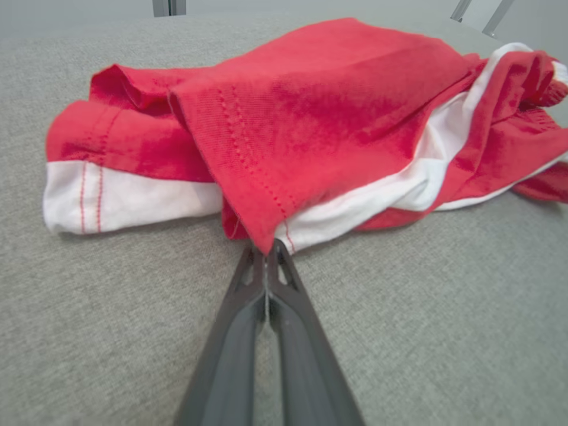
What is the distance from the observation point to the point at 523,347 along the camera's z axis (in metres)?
0.14

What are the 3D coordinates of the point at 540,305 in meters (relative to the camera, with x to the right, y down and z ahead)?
(0.138, 0.050, 0.154)

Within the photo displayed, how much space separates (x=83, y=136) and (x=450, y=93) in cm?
18.8

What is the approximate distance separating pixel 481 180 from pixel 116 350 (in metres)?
0.20

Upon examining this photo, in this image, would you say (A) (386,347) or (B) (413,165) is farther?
(B) (413,165)

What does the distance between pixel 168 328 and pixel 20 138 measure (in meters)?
0.12

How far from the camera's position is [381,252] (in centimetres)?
14.1

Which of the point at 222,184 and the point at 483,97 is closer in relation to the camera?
the point at 222,184

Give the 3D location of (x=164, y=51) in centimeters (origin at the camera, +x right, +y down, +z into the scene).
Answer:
(-9.4, -12.7, 22.7)

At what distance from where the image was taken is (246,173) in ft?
0.33

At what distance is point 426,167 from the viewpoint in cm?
14.4

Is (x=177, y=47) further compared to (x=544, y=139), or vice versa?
(x=177, y=47)

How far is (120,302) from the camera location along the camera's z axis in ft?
0.32

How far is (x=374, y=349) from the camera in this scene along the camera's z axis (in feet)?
0.37

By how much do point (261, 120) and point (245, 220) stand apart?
37mm

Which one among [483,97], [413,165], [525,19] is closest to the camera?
[413,165]

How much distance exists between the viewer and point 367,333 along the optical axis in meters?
0.12

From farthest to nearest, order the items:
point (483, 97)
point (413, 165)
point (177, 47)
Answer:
point (177, 47) → point (483, 97) → point (413, 165)

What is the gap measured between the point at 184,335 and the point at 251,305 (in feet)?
0.13

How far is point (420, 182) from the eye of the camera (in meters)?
0.14

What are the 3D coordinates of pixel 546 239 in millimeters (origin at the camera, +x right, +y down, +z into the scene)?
(171, 17, 189)

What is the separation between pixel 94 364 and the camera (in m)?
0.09

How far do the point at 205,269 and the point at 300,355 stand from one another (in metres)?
0.06
